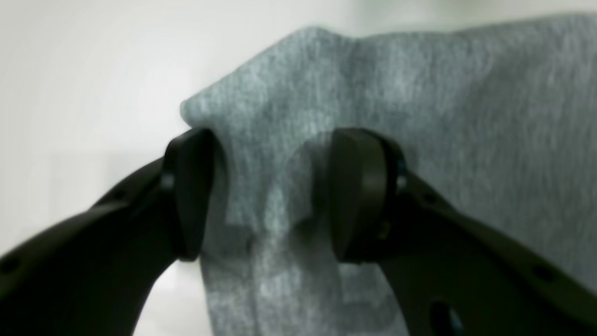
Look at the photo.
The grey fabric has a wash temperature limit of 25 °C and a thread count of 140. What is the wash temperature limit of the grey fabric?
The wash temperature limit of the grey fabric is 25 °C.
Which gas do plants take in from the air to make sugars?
Carbon dioxide
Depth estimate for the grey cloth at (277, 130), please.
11.0 cm
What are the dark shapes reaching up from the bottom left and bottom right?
Black gripper fingers
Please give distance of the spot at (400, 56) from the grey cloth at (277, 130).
5.3 cm
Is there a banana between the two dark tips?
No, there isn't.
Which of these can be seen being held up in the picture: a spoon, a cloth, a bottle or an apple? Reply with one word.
Cloth
